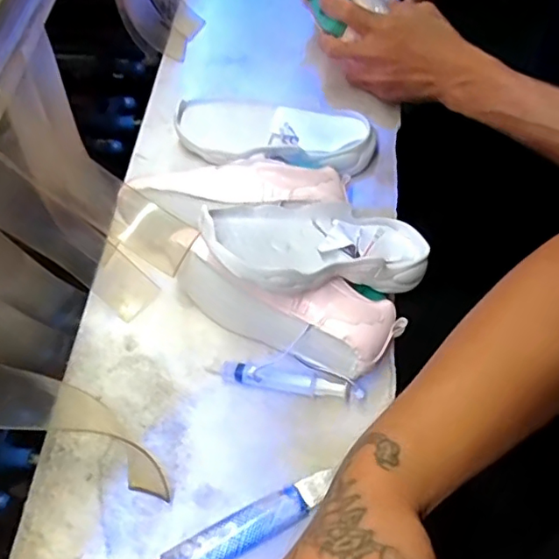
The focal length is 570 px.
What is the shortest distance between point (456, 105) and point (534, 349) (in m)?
0.328

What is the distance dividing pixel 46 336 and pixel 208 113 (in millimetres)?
295

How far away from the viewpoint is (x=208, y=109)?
637mm

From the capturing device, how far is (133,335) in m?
0.529

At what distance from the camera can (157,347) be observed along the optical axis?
52.4cm

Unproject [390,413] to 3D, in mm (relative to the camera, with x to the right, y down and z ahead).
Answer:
(63, 76, 324)

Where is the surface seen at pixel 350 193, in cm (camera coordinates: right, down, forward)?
(7.5, -9.0, 59.5)

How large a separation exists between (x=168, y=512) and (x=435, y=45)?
49.7 cm

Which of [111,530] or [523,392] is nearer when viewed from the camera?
[523,392]

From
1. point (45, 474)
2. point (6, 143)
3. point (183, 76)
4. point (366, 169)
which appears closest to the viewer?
point (6, 143)

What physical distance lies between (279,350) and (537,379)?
0.767 feet

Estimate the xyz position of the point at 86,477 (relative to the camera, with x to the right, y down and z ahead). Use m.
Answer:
(-0.161, 0.165, 0.472)

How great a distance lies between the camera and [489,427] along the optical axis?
1.050 ft

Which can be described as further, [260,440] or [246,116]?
[246,116]

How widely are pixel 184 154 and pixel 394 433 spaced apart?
410 mm

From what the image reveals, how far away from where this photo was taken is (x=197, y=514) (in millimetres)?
453

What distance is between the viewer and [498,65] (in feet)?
1.787

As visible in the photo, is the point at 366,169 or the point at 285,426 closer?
the point at 285,426

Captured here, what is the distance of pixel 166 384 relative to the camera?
0.506 m

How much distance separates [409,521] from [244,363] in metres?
0.243

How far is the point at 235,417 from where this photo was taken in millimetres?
487

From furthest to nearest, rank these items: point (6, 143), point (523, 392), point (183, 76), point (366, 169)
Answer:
point (183, 76) → point (366, 169) → point (6, 143) → point (523, 392)

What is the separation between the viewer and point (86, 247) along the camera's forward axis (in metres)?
0.564
